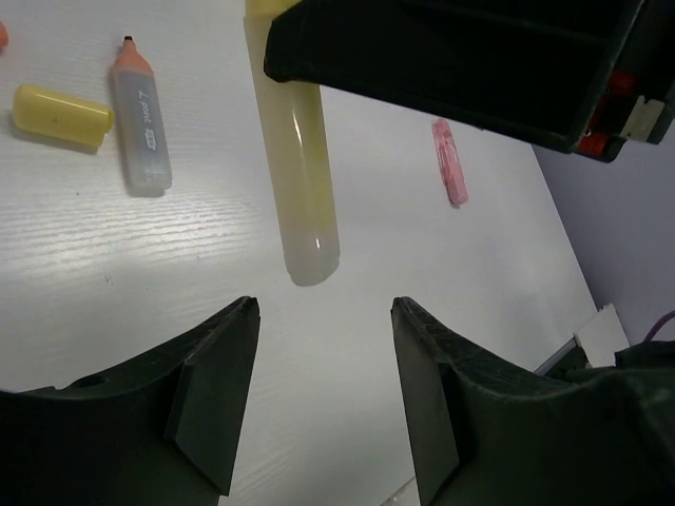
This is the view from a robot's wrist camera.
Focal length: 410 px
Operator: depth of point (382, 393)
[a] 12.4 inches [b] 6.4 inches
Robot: [a]
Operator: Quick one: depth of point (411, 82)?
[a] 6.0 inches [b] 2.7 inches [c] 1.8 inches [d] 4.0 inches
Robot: [d]
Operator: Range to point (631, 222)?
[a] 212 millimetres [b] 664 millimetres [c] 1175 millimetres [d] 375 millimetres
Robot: [b]
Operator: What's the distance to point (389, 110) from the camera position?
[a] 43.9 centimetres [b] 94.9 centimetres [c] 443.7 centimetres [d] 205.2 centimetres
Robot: [a]
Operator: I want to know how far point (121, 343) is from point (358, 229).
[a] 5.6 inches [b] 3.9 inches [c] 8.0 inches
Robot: [c]
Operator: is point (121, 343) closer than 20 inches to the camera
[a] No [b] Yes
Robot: [b]
